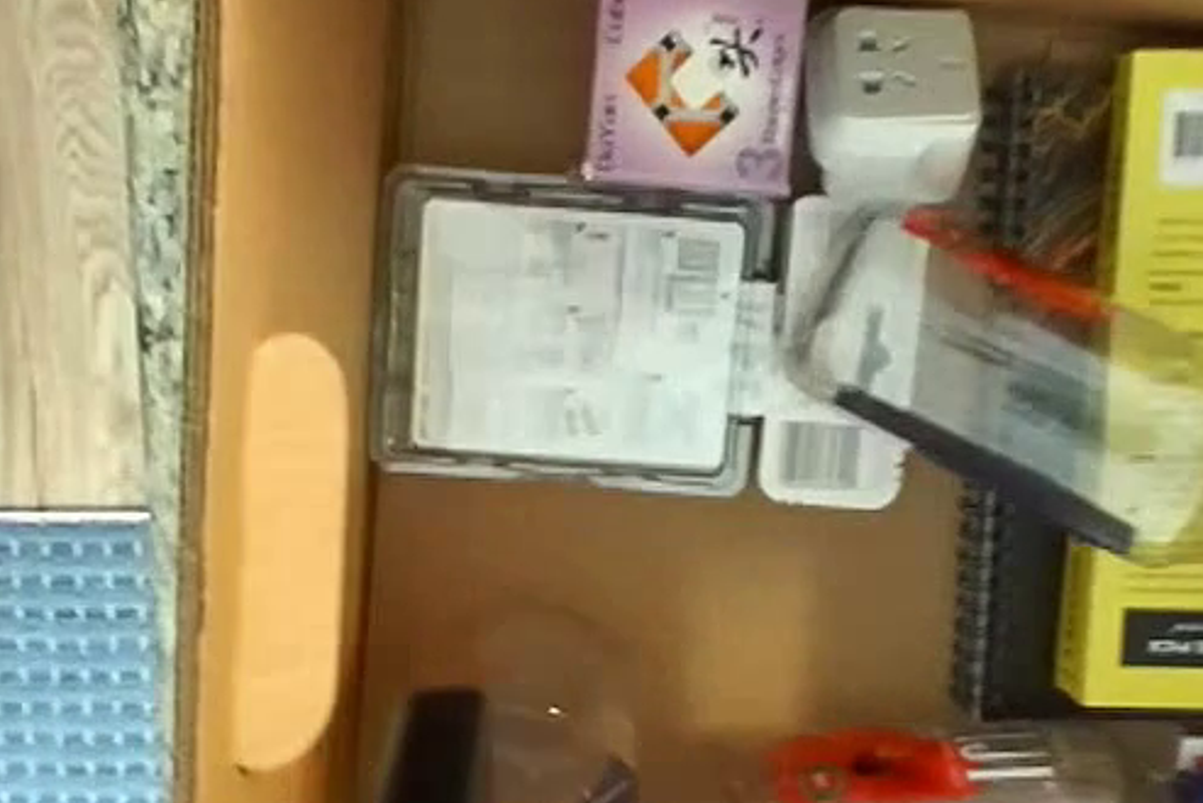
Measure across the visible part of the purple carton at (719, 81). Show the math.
Physical span ≈ 5.9 cm
Endpoints: (593, 71), (795, 87)
Span in the image = sqrt((795 - 593)^2 + (87 - 71)^2) = 203 px
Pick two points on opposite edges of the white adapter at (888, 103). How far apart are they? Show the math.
Physical span ≈ 5.3 cm
Endpoints: (804, 103), (979, 103)
Span in the image = 979 - 804 = 175 px
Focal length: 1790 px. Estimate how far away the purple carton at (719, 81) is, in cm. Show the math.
Depth = focal length * physical span / span in the image = 1790 * 5.9 / 203 = 52.0 cm
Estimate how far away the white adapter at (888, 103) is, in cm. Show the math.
Depth = focal length * physical span / span in the image = 1790 * 5.3 / 175 = 54.2 cm
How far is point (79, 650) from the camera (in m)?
1.53
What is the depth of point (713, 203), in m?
0.57
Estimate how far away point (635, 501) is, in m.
0.61
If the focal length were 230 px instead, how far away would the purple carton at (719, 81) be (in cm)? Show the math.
Depth = focal length * physical span / span in the image = 230 * 5.9 / 203 = 6.7 cm
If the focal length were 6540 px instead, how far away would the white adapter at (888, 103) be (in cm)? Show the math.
Depth = focal length * physical span / span in the image = 6540 * 5.3 / 175 = 198.1 cm
